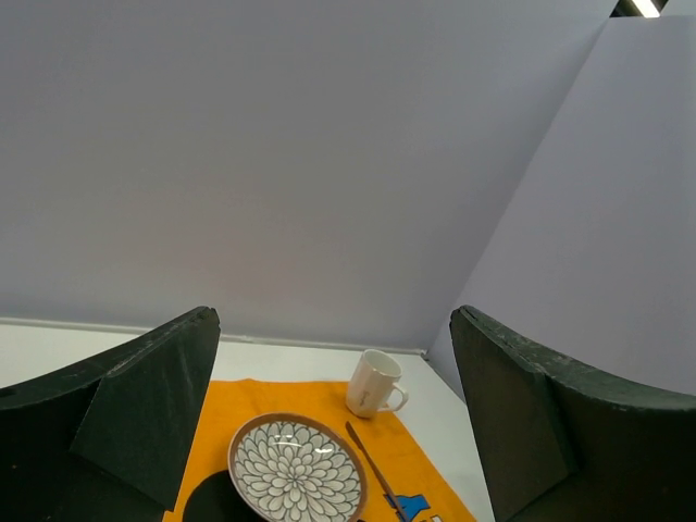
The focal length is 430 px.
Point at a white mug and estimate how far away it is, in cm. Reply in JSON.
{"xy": [377, 372], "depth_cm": 76.3}
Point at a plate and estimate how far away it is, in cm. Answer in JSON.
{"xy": [296, 472], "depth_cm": 61.5}
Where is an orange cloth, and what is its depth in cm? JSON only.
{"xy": [233, 402], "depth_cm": 70.0}
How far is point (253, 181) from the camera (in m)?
0.760
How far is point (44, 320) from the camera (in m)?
0.702
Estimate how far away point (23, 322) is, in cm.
67.7
